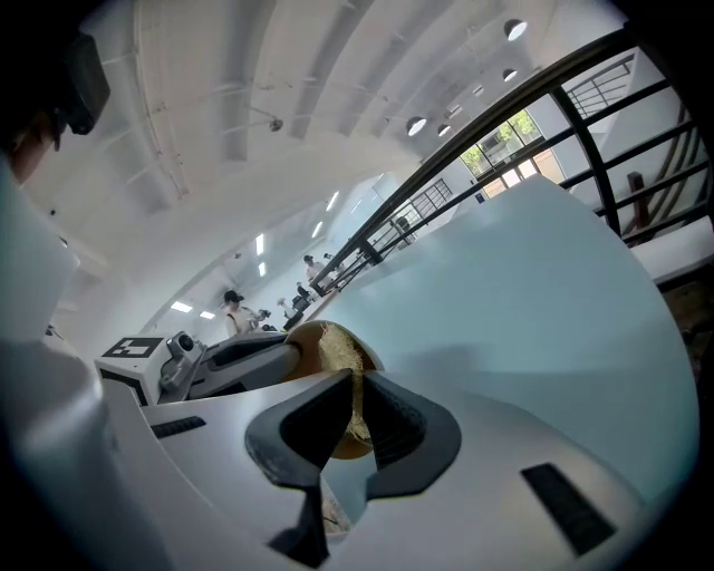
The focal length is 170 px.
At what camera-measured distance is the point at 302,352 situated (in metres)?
0.16

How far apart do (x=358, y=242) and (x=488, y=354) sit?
43.95 inches

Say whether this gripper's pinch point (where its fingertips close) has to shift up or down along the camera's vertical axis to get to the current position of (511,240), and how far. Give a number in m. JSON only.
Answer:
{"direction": "up", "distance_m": 0.137}

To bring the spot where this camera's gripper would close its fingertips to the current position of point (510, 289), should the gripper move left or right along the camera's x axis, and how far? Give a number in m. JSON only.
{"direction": "right", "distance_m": 0.208}

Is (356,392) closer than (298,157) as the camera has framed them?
Yes

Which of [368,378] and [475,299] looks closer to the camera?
[368,378]

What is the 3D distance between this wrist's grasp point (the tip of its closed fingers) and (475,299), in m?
0.21

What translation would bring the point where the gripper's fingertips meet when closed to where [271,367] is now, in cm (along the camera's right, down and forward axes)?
(-6.8, 1.8, 2.5)

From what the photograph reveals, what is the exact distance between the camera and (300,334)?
153mm

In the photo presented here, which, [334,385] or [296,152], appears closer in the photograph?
[334,385]

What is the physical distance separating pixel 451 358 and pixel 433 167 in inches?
29.30

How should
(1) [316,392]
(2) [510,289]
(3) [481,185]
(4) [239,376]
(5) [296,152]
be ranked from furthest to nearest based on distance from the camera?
(5) [296,152] > (3) [481,185] > (2) [510,289] > (4) [239,376] > (1) [316,392]

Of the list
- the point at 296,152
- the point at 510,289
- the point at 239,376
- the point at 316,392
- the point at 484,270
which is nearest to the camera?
the point at 316,392

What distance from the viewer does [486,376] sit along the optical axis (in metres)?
0.13

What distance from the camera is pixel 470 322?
7.64 inches

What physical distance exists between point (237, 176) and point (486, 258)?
357.3 cm

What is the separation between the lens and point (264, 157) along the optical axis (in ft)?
7.99

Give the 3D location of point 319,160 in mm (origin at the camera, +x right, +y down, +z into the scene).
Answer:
(-825, -2836, 3214)

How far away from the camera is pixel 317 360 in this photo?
0.16 metres

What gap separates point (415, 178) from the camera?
2.174 ft

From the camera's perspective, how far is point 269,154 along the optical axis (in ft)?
8.07

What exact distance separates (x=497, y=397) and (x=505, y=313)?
0.327 ft

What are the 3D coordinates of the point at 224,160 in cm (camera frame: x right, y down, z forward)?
(-216.9, -208.9, 195.7)

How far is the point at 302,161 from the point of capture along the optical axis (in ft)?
9.77

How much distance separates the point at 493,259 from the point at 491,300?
0.10 meters

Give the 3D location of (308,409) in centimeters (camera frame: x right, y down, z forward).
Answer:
(-2.2, 5.7, 6.7)

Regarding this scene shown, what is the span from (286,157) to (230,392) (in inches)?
153.93
